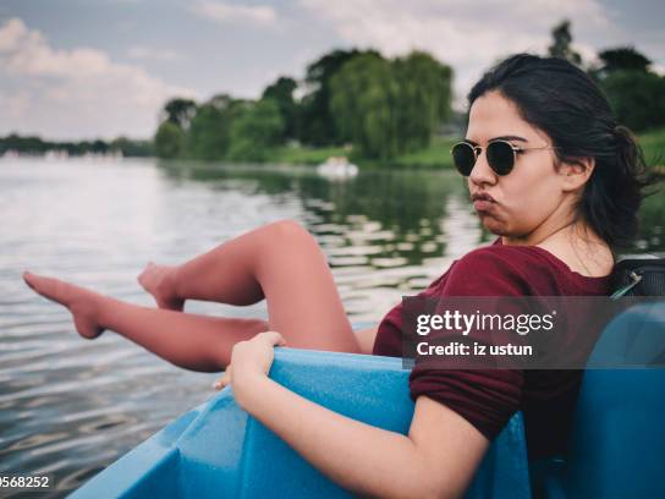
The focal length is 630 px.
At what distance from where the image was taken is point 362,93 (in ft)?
133

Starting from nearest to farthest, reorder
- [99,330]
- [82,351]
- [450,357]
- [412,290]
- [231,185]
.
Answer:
[450,357]
[99,330]
[82,351]
[412,290]
[231,185]

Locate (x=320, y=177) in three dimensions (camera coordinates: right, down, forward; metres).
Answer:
(-0.63, -3.86, 34.22)

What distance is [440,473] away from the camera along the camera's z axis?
39.9 inches

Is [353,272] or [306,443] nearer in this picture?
[306,443]

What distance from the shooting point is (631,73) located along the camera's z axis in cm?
4982

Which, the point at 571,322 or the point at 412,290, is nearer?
the point at 571,322

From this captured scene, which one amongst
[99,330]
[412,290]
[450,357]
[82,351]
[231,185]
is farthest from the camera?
[231,185]

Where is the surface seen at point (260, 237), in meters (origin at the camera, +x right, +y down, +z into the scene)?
(-0.23, -0.04, 2.06)

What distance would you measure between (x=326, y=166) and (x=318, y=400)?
40495mm

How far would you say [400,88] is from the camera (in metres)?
38.6

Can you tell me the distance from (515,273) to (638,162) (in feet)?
2.05

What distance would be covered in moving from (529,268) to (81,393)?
2.88 m

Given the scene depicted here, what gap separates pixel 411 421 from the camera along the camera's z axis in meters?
1.17

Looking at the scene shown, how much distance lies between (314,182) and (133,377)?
2537cm

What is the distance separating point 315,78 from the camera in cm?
7895

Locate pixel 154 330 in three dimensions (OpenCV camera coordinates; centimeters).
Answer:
(-69, 32, 246)

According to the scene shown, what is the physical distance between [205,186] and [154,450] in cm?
2428

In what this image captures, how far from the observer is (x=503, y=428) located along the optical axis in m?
1.16

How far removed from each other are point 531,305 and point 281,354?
19.1 inches

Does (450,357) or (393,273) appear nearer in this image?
(450,357)

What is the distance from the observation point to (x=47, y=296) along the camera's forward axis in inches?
125

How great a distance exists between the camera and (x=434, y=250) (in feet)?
28.6
